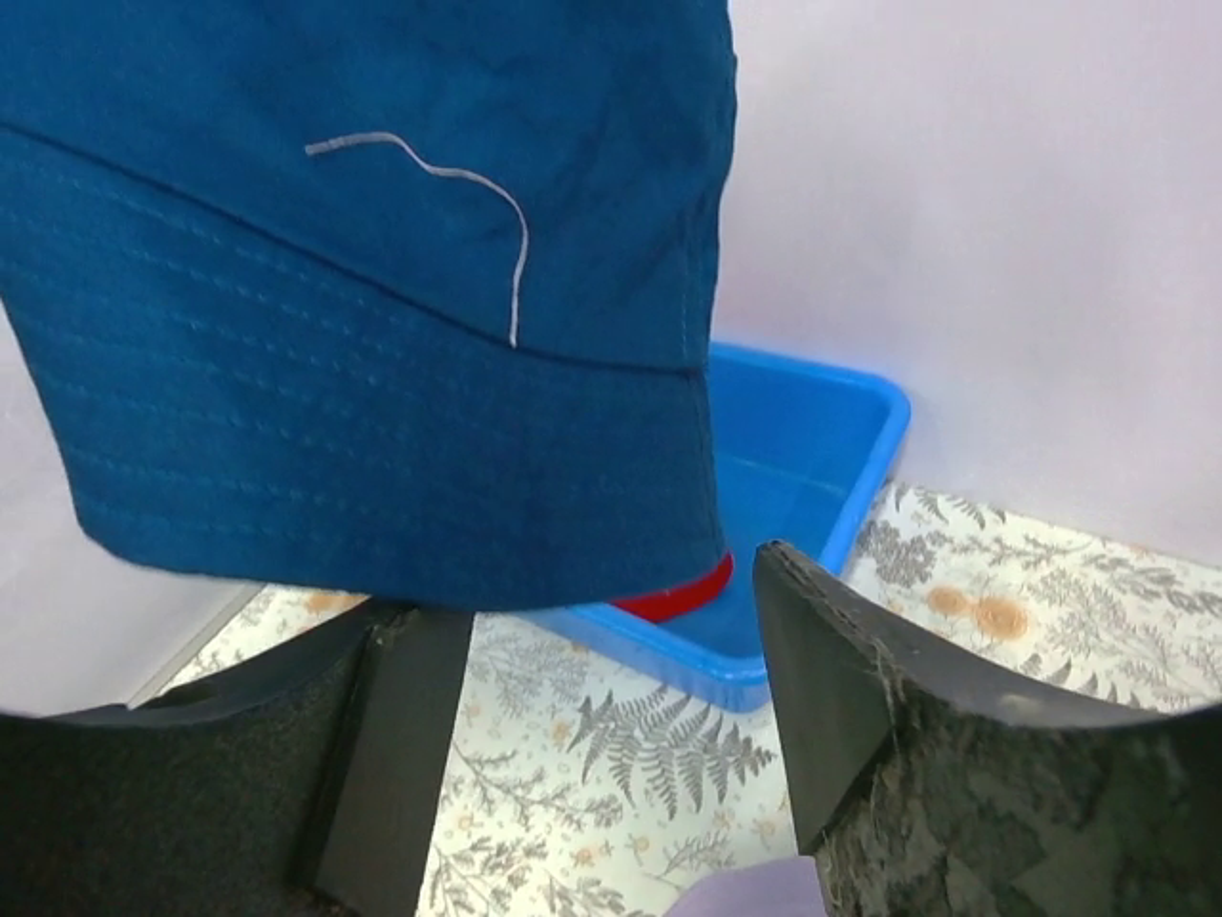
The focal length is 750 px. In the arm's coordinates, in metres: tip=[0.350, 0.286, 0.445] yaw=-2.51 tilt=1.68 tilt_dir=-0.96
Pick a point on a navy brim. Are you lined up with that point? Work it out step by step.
Navy brim: pixel (270, 421)
Where the gripper would land if it went straight down: (624, 595)
Error right in the image ≈ -0.040 m
Error up in the image ≈ -0.014 m, ignoring height (the point only appears above the landing spot because of the viewpoint)
Image right, in the arm's axes = (cos(yaw), sin(yaw)) = (cos(-2.51), sin(-2.51)) = (-0.807, -0.590)
Image up, in the arm's axes = (-sin(yaw), cos(yaw)) = (0.590, -0.807)
Move = error right × image right + error up × image up = -0.040 × (-0.807, -0.590) + (-0.014) × (0.590, -0.807) = (0.024, 0.035) m
New position = tip + move = (0.350, 0.286) + (0.024, 0.035) = (0.374, 0.321) m
Distance to move = √(0.024² + 0.035²) = 0.042 m
Lined up (within 0.02 m)? 0.042 ≥ 0.02, so no
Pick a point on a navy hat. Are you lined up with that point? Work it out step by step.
Navy hat: pixel (392, 358)
Where the gripper would land if it went straight down: (624, 595)
Error right in the image ≈ -0.027 m
Error up in the image ≈ 0.004 m
Image right, in the arm's axes = (cos(yaw), sin(yaw)) = (cos(-2.51), sin(-2.51)) = (-0.807, -0.590)
Image up, in the arm's axes = (-sin(yaw), cos(yaw)) = (0.590, -0.807)
Move = error right × image right + error up × image up = -0.027 × (-0.807, -0.590) + 0.004 × (0.590, -0.807) = (0.024, 0.013) m
New position = tip + move = (0.350, 0.286) + (0.024, 0.013) = (0.374, 0.299) m
Distance to move = √(0.024² + 0.013²) = 0.027 m
Lined up (within 0.02 m)? 0.027 ≥ 0.02, so no
